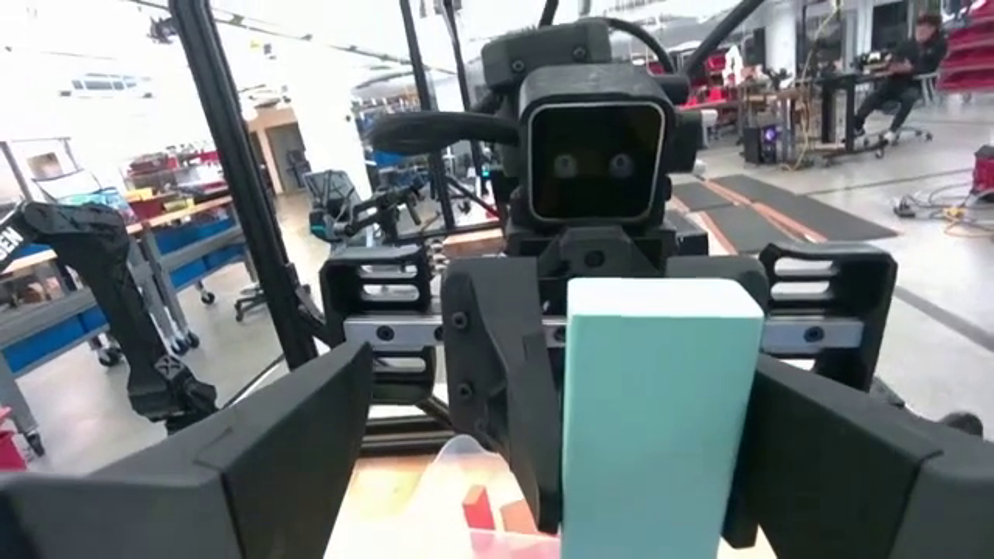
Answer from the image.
The off-center distance of the block @ <660, 412> from the gripper centerline is 0.7 inches to the right.
